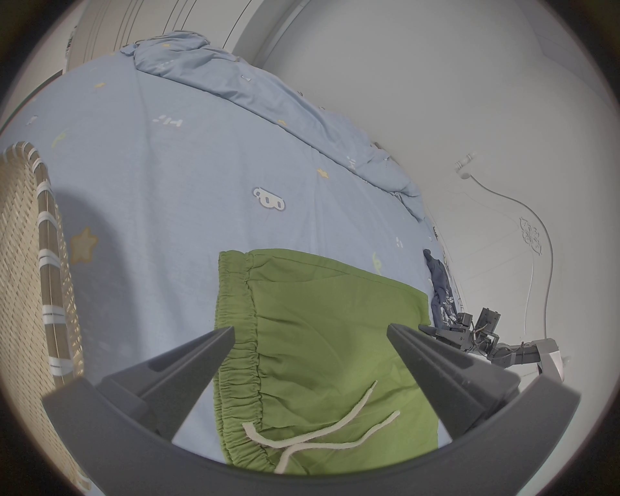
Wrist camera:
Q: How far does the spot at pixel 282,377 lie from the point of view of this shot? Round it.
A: Approximately 11 cm.
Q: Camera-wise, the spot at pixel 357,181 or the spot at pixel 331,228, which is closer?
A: The spot at pixel 331,228.
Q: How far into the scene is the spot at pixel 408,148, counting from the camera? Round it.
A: Approximately 136 cm.
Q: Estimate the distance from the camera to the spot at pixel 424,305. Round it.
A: Approximately 36 cm.
